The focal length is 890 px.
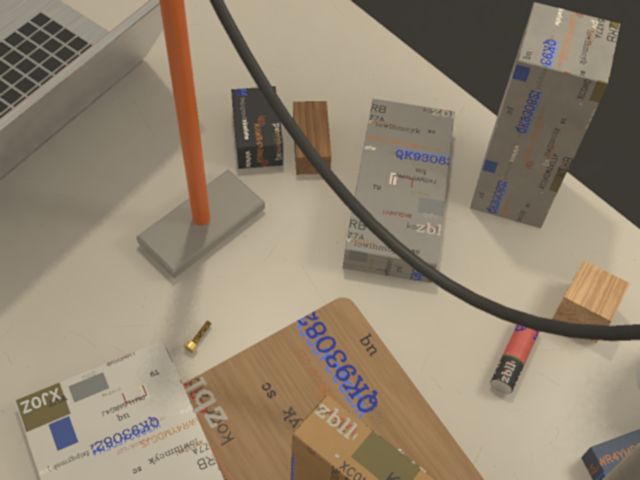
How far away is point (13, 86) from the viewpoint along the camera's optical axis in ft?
3.045

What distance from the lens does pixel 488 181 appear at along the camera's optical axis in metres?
0.839

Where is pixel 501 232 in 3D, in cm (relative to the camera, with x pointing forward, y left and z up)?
(87.0, -17.7, 0.7)

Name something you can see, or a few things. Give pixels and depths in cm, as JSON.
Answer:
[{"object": "box", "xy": [544, 112], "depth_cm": 74.2}]

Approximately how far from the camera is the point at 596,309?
0.778m

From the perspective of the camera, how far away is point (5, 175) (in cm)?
87.9

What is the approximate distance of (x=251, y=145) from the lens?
0.870 meters

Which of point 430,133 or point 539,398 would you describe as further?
point 430,133

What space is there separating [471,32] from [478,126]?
123.8 cm

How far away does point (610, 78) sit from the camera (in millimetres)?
2045

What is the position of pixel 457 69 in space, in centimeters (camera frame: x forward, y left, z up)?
(204.2, -31.5, 39.0)

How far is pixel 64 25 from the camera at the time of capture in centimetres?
97.7

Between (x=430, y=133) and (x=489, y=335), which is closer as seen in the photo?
(x=489, y=335)

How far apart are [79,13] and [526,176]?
523 millimetres

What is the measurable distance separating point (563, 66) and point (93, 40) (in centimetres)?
51.7

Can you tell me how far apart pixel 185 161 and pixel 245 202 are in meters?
0.111

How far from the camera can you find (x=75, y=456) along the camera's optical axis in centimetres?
72.4

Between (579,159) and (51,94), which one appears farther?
(579,159)
